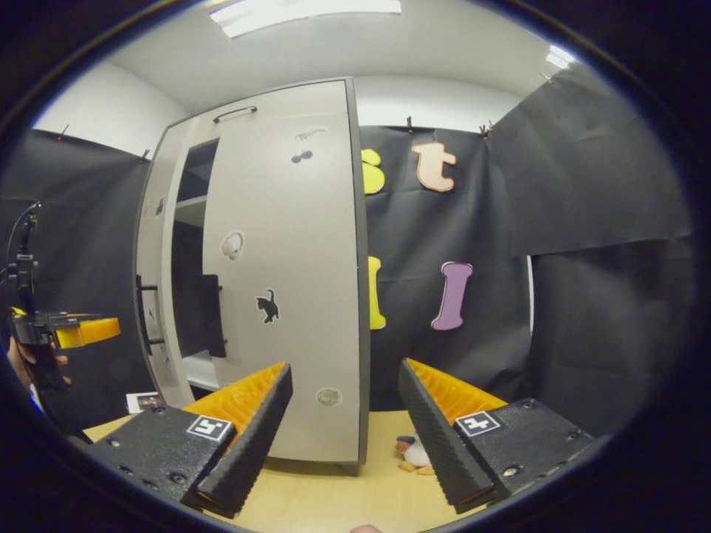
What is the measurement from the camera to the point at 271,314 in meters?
0.347

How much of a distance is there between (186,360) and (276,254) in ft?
1.387

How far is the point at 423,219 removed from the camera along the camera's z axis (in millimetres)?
801

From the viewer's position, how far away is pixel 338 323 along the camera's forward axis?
334 mm

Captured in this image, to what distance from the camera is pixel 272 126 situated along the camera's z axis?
361 millimetres

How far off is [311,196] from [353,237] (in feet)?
0.328

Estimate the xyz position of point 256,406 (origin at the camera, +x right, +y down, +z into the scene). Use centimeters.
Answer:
(-4.6, 7.7, 8.7)

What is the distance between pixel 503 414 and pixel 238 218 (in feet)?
1.385

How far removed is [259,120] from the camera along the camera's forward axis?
0.365m

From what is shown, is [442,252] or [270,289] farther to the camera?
[442,252]

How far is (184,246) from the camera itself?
0.491 metres

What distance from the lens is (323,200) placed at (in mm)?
342

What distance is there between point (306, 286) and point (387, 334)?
539 millimetres

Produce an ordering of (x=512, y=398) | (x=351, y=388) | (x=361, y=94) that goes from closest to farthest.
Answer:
(x=351, y=388)
(x=512, y=398)
(x=361, y=94)

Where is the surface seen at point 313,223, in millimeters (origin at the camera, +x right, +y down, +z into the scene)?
(-62, -73, 341)

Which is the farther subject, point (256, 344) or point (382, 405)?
point (382, 405)

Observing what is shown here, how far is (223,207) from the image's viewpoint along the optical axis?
0.358 m

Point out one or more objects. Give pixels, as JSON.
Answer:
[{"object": "light wooden table", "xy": [323, 496]}, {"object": "small flat square card", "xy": [144, 403]}]
